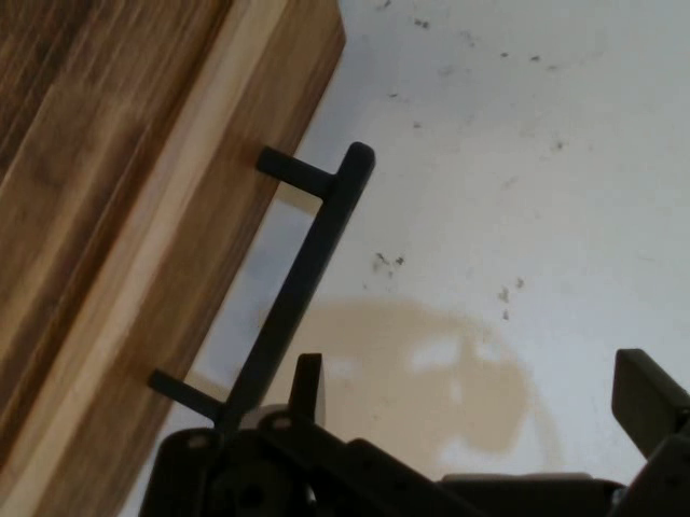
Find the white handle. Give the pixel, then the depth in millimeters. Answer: Not in the image
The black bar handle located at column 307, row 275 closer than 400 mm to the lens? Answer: Yes
